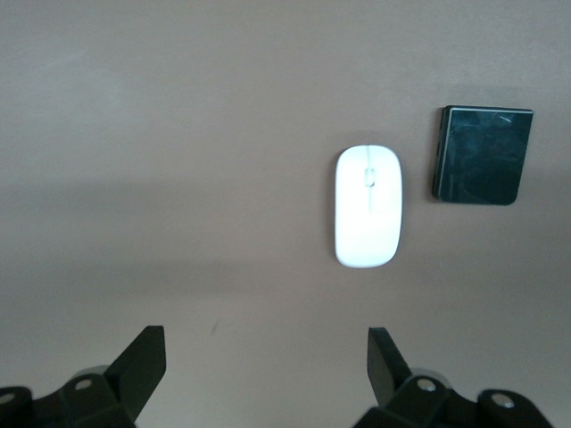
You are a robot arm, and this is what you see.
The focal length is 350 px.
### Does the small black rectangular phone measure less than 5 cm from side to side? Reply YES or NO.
NO

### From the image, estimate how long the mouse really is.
10.9 cm

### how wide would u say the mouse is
5.7 cm

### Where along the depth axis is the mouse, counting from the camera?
29.2 cm

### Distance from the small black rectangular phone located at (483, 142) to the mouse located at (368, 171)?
10.3 cm

